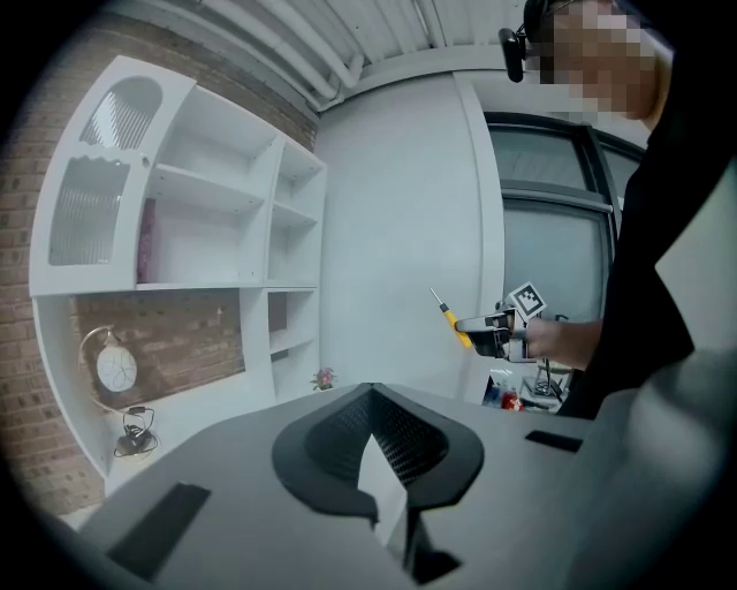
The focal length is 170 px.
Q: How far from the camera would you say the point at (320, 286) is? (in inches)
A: Estimated at 42.7 inches.
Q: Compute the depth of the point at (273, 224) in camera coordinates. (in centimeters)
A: I'd say 81.7 centimeters.
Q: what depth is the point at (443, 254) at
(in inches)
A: Somewhere near 30.2 inches.
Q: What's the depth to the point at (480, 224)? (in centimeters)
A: Somewhere near 69.0 centimeters.
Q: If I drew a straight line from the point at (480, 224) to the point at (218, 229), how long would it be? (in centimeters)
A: It's about 117.9 centimeters.
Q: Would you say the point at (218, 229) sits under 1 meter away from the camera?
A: Yes.
